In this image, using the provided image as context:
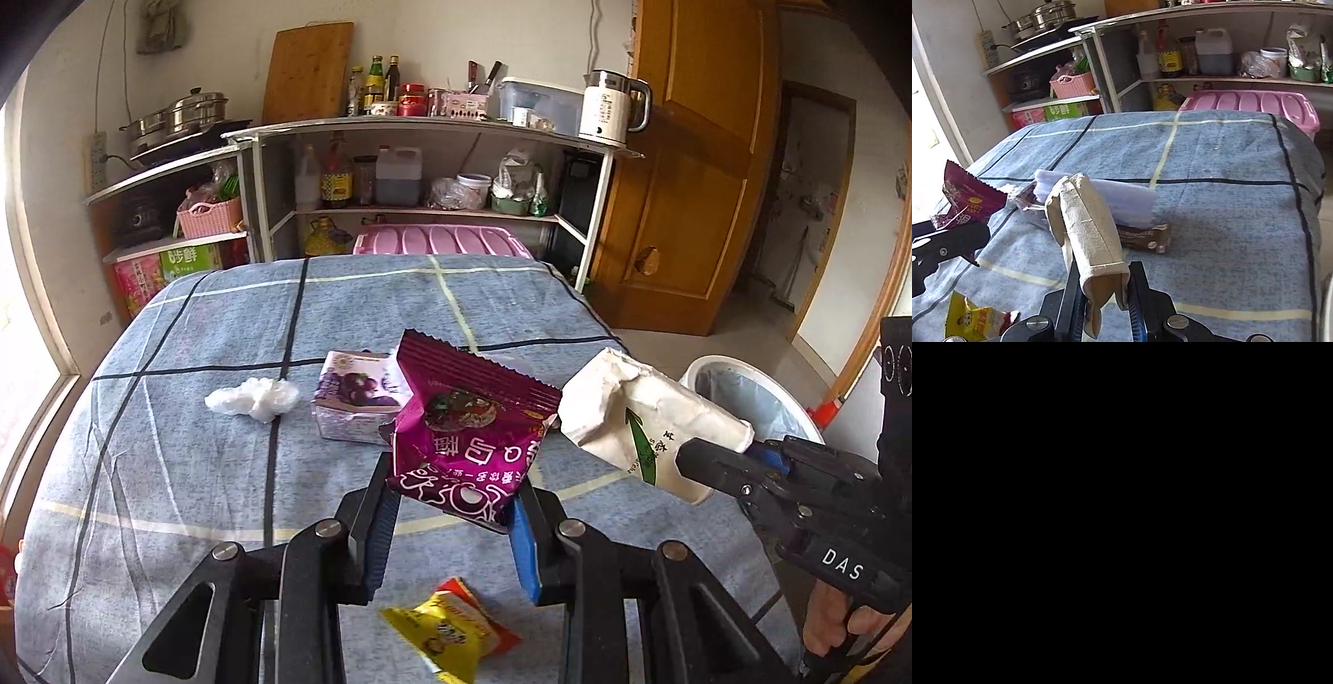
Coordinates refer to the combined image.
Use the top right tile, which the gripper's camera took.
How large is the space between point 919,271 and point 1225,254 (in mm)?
205

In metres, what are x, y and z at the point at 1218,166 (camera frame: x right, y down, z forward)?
(0.108, -0.007, 0.299)

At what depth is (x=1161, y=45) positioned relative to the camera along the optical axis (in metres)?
1.148

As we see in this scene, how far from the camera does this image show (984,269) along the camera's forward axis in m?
0.245

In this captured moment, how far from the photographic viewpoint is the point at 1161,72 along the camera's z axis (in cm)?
125.3

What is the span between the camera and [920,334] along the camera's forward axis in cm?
17.1

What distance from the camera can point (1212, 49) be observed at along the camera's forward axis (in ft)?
3.485

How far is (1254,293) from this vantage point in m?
0.162

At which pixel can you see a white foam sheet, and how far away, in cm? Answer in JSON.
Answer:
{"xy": [1119, 197], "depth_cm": 23.7}

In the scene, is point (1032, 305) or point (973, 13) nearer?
point (1032, 305)

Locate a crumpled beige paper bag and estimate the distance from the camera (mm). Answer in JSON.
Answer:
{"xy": [1086, 224], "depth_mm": 115}

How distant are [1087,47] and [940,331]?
1039 mm

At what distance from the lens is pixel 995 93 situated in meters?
1.389

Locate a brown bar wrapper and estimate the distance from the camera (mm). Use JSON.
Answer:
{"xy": [1146, 237], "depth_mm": 222}

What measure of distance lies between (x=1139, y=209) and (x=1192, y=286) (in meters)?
0.083

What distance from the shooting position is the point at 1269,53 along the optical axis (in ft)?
3.133

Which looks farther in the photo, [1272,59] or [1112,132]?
[1272,59]

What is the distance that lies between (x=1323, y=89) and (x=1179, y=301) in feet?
4.199

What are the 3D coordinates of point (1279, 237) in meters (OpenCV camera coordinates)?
(0.130, 0.050, 0.192)

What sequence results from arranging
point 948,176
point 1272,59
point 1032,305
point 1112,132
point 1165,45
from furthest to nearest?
point 1165,45 → point 1272,59 → point 1112,132 → point 1032,305 → point 948,176
